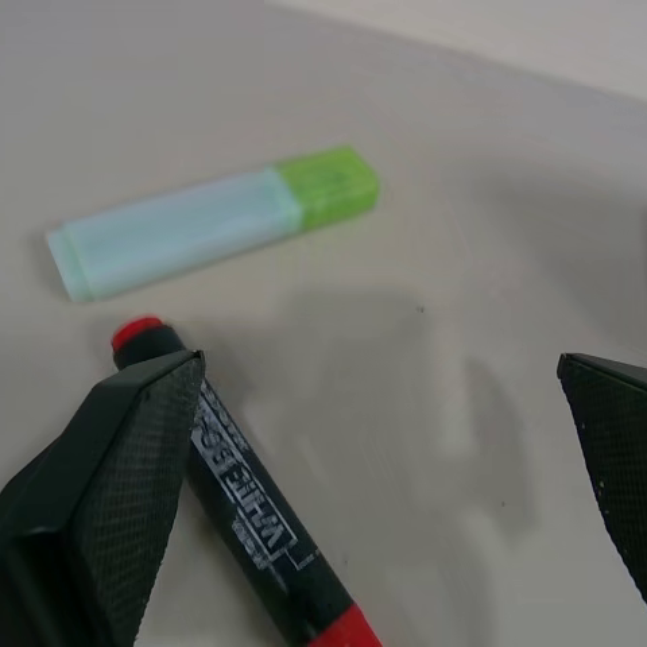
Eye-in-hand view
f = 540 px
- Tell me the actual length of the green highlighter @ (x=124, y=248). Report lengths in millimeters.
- about 115 millimetres
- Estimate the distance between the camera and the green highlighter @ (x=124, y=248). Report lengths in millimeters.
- about 166 millimetres
